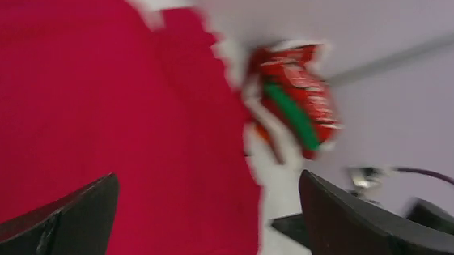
The cloth @ (68, 95) is to the right of the end effector, true? True or false? false
how far is the cloth @ (68, 95) in front of gripper along the direction its pointing
(Unit: centimetres) Roughly is fine. Reply in plain English. In the gripper's forward direction, the gap from the tips to the cloth @ (68, 95) measures 23 cm.
